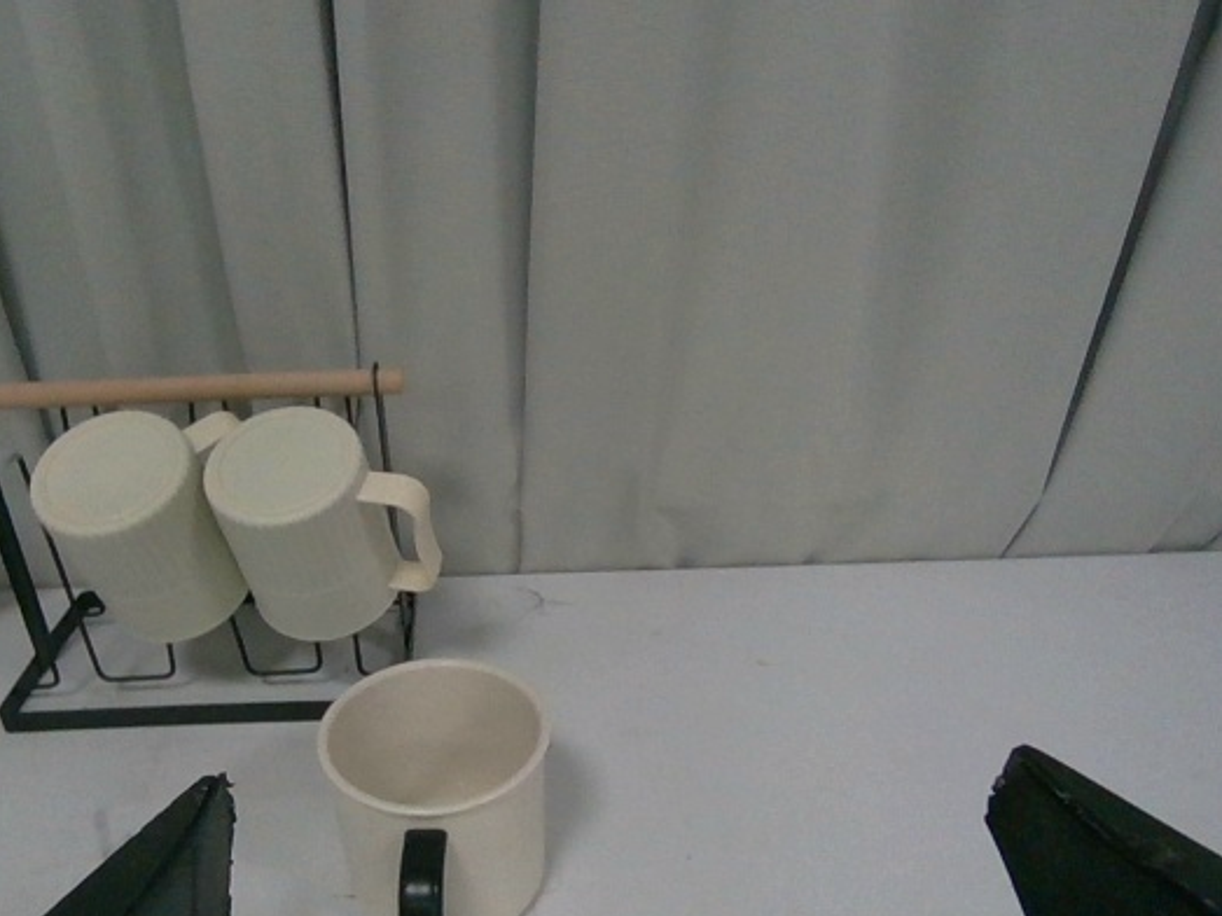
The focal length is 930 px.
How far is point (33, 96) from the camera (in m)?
0.468
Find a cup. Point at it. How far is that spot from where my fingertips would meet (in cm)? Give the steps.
Where the fingertips would meet: pixel (572, 781), depth ~ 10.0 cm
Cup: pixel (433, 746), depth ~ 44.0 cm
Ahead = object depth - fingertip depth = 44.0 - 10.0 = 34.0 cm
Right of the fingertips ~ -3.9 cm
Down from the fingertips ~ 6.0 cm
Total distance = sqrt(ahead**2 + right**2 + down**2) = sqrt(34.0**2 + (-3.9)**2 + 6.0**2) = 34.7 cm
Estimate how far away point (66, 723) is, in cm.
51.4
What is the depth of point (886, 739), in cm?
49.1
